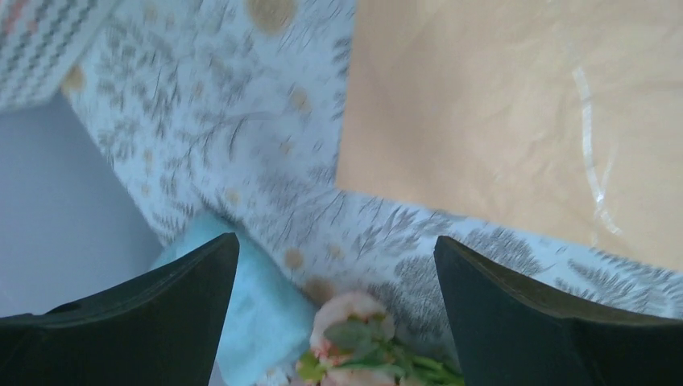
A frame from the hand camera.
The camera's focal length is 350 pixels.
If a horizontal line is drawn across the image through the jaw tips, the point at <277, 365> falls below it.
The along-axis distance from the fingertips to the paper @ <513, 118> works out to 10 centimetres.
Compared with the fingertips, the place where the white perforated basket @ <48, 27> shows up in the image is higher.
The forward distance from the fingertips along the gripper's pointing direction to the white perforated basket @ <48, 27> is 18 centimetres.
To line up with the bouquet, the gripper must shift right.
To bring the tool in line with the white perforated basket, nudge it left.
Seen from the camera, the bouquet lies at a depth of 27 centimetres.
